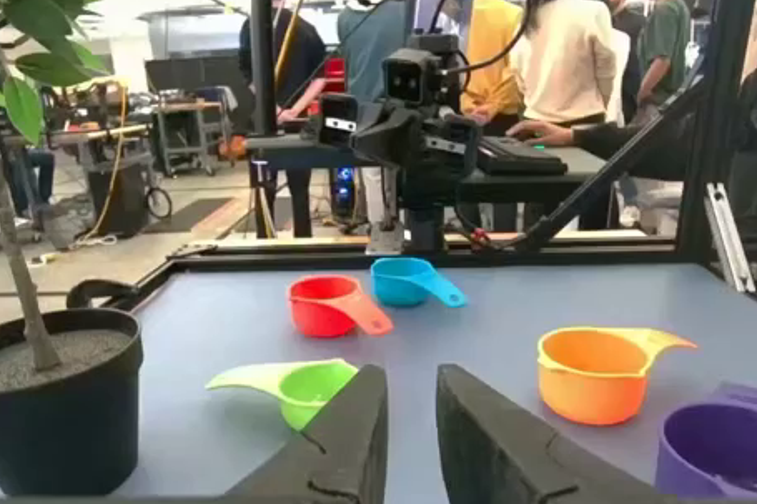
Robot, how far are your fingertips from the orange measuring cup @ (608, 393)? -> 12.7 inches.
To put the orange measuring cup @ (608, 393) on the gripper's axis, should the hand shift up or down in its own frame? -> Down.
